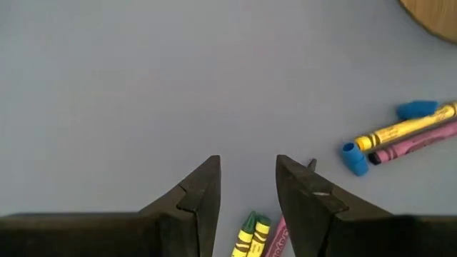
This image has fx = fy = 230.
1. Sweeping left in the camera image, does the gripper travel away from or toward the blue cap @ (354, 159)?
Away from.
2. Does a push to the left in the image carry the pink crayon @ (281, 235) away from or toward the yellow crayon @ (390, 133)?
Away from.
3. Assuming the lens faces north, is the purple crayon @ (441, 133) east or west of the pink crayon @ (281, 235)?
East.
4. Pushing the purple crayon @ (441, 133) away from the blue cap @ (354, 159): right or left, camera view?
Right.
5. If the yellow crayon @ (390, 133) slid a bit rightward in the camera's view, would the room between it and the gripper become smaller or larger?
Larger.
